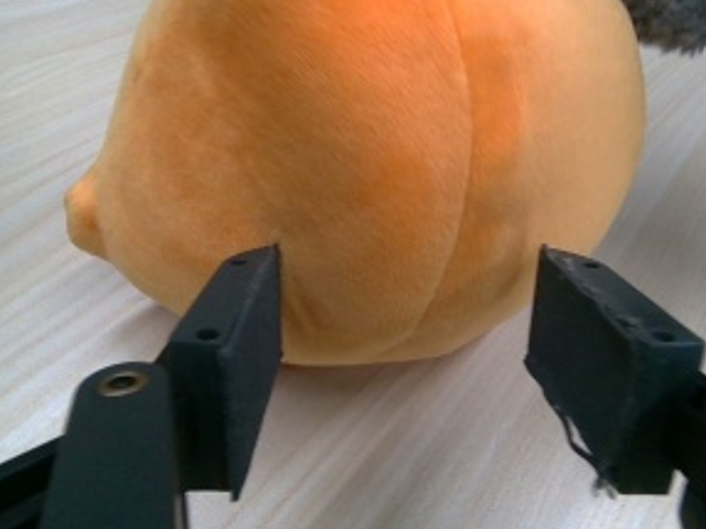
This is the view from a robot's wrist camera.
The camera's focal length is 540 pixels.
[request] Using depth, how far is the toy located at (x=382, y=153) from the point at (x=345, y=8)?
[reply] 28 mm
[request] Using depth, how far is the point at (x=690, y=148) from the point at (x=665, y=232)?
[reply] 68 mm
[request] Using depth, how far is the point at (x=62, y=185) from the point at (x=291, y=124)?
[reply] 130 mm
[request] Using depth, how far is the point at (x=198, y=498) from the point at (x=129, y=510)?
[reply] 91 mm
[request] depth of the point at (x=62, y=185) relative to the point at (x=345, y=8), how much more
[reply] 113 mm
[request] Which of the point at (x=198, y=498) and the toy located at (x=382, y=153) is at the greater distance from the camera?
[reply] the point at (x=198, y=498)
